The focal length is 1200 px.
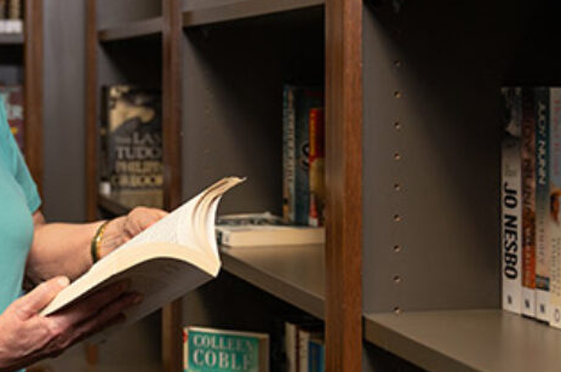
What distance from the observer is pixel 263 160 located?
2.10m

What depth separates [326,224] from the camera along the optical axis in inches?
51.6

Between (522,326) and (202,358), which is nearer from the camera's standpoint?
(522,326)

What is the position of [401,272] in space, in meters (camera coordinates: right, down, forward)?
(0.13, 0.09, 1.28)

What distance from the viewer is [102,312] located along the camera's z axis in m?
1.45

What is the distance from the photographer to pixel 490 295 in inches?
51.9

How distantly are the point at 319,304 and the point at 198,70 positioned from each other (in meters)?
0.75

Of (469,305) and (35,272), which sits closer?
(469,305)

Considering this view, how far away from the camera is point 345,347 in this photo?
1.28 metres

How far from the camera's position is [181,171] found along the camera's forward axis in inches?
80.2

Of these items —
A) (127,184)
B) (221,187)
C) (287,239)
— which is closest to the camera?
(221,187)

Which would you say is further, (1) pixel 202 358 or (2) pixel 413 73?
(1) pixel 202 358

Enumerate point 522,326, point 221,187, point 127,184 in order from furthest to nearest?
1. point 127,184
2. point 221,187
3. point 522,326

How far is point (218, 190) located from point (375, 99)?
0.94 ft

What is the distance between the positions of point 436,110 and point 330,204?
152mm

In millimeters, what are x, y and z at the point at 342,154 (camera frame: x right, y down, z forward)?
(64, -33, 1257)

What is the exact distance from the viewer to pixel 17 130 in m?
3.11

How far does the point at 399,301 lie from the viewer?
1.29m

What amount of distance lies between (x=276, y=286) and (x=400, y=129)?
1.19 feet

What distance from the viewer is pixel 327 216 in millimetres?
1316

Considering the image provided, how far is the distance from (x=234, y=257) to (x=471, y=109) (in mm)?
590

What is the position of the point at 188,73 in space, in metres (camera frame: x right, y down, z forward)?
(-0.16, -0.19, 2.02)

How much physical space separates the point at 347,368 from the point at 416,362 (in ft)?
0.49
